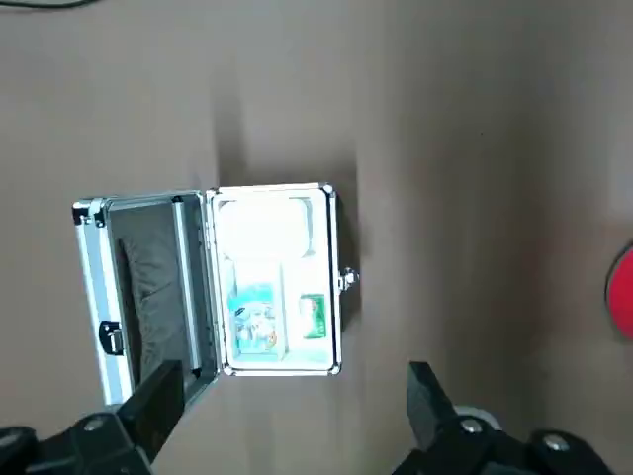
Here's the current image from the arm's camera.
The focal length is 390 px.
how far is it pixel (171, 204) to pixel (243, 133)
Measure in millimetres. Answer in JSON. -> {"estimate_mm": 176}
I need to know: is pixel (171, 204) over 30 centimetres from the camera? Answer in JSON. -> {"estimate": true}
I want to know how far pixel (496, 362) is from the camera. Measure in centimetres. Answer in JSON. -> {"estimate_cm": 60.9}
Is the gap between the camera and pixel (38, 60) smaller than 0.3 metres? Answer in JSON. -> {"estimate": false}
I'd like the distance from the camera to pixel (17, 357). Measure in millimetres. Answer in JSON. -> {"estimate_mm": 667}
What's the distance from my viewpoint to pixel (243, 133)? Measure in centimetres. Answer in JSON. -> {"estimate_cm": 57.5}
